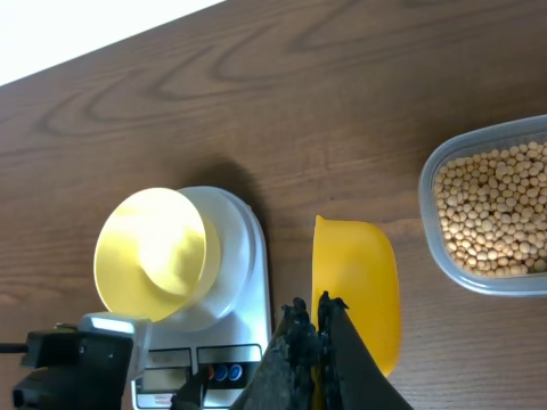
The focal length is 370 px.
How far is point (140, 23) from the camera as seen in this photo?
1.701ft

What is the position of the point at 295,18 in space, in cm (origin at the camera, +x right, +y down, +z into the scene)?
(2.7, -22.3, 43.8)

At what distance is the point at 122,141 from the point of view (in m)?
0.49

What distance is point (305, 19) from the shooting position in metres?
0.43

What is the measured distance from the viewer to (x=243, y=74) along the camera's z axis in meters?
0.45

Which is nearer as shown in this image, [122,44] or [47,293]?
[47,293]

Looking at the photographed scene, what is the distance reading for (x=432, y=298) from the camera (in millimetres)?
309

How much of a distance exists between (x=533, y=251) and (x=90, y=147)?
518 mm

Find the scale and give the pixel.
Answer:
[246, 246]

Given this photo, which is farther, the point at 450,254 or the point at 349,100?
the point at 349,100

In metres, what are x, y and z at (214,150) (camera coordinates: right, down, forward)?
(-0.067, -0.063, 0.435)

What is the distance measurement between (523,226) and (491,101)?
0.14 meters

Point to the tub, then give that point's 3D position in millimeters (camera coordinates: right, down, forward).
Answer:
[431,216], at (115, 9, 259)

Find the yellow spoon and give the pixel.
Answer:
(359,284)

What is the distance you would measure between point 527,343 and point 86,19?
619mm

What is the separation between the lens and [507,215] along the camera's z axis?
0.829ft

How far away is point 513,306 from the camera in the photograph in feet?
0.93

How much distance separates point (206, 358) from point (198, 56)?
36.0 cm

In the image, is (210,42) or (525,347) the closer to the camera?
(525,347)

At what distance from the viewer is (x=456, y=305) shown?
0.986 feet
